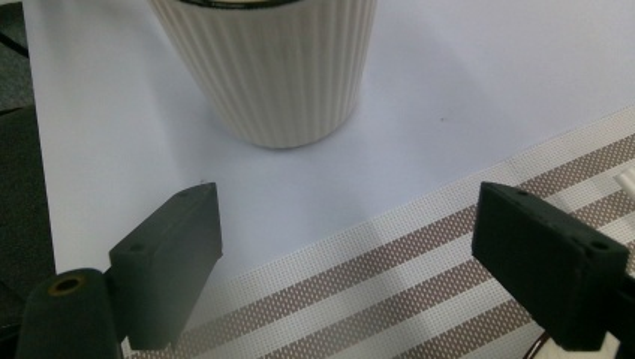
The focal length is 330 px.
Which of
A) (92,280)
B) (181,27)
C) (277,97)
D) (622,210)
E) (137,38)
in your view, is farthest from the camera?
(137,38)

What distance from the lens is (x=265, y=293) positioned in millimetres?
152

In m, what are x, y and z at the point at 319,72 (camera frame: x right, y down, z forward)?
(0.001, -0.043, 0.131)

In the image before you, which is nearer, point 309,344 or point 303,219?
point 309,344

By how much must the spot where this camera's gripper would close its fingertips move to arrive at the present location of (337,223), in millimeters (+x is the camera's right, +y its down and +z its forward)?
(2, 16, 51)

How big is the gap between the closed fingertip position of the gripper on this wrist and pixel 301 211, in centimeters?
5.7

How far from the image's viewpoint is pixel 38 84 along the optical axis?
197 millimetres

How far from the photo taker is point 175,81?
0.196 m

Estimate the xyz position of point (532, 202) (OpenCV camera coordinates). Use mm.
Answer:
(52, 6, 79)

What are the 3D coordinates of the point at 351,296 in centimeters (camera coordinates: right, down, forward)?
(1.6, 5.5, 15.1)

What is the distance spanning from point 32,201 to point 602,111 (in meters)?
0.381

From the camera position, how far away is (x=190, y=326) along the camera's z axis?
148 millimetres

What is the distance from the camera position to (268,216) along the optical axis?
0.543 ft

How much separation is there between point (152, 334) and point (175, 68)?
17.5 centimetres

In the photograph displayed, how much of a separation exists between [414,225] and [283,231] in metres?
0.065

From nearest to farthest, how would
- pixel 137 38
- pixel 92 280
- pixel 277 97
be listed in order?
pixel 92 280 < pixel 277 97 < pixel 137 38

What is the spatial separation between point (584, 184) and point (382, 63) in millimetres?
127

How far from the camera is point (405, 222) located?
0.163 m

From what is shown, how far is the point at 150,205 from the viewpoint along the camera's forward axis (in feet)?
0.553

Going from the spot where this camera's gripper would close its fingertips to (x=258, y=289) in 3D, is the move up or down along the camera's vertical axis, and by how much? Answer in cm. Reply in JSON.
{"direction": "down", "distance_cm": 4.5}

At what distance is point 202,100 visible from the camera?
19.0 centimetres

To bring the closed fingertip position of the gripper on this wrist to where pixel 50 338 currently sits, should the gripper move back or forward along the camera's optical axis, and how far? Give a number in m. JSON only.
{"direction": "back", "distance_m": 0.064}

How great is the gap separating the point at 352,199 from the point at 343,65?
0.067 metres

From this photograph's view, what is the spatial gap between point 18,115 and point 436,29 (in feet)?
1.079

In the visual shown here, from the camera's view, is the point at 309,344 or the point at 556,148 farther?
the point at 556,148

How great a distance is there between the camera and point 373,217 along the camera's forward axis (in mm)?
164
